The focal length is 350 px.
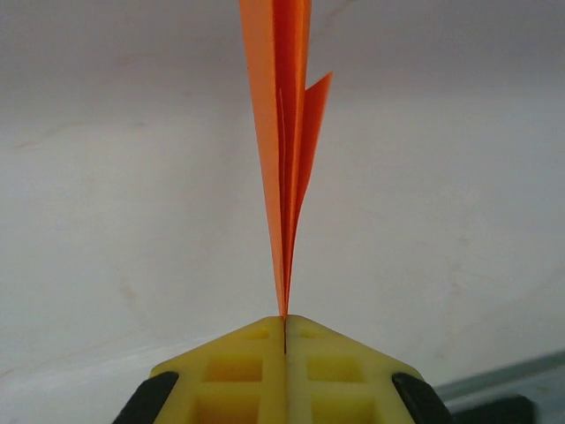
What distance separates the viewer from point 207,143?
0.746 feet

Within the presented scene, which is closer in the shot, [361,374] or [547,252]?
[361,374]

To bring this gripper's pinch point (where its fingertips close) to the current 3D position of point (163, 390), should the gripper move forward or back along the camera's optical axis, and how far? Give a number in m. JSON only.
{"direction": "back", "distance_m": 0.035}

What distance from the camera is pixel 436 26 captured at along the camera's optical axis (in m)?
0.260

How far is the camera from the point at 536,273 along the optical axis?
0.946ft

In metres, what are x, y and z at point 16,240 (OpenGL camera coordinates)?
(-0.158, -0.017, -0.205)

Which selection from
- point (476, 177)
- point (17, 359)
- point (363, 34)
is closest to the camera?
point (17, 359)

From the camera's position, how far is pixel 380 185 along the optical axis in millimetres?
255

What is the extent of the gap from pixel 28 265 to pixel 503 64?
1.210ft

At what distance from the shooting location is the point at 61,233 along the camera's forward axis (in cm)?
21.1

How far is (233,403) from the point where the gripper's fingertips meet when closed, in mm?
36

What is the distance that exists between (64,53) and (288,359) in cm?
22.8

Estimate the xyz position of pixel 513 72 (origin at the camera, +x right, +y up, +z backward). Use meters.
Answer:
(0.187, 0.112, -0.276)

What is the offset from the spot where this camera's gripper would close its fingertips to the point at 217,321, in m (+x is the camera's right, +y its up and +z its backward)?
(-0.044, -0.040, -0.139)

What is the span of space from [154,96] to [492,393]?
0.345 metres

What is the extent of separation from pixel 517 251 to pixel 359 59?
20.2cm

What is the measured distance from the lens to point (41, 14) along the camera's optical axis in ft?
0.669

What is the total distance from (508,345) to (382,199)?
0.551ft

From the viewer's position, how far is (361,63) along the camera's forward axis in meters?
0.248

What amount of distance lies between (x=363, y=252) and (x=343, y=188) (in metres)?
0.049

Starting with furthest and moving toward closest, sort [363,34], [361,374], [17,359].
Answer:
1. [363,34]
2. [17,359]
3. [361,374]

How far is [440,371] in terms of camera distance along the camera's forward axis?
0.892 feet

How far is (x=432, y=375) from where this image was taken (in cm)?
27.0

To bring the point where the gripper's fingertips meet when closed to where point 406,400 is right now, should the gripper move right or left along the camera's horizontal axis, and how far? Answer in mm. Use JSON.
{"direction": "right", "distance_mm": 19}

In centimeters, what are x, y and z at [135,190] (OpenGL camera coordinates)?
(-9.2, 1.4, -21.9)

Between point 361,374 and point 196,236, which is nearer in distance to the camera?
point 361,374

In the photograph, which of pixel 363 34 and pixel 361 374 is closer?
pixel 361 374
